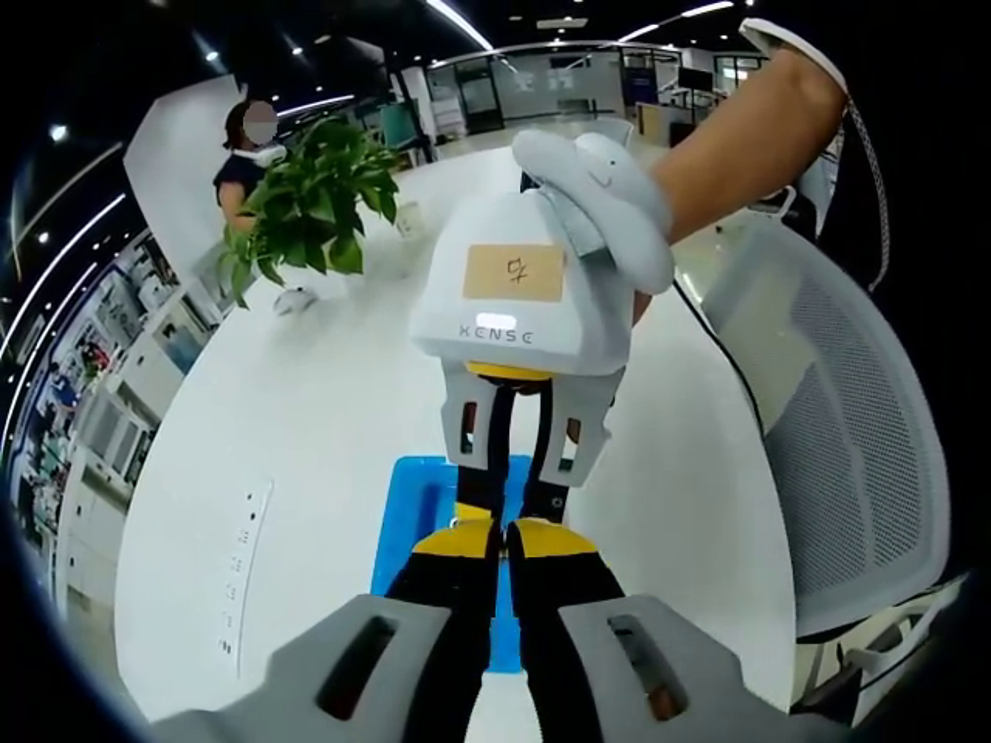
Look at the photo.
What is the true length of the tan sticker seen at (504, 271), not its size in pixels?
About 24 millimetres, I think.

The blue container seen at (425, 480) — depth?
The blue container seen at (425, 480) sits about 287 millimetres away.

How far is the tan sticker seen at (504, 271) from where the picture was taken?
About 80 millimetres.

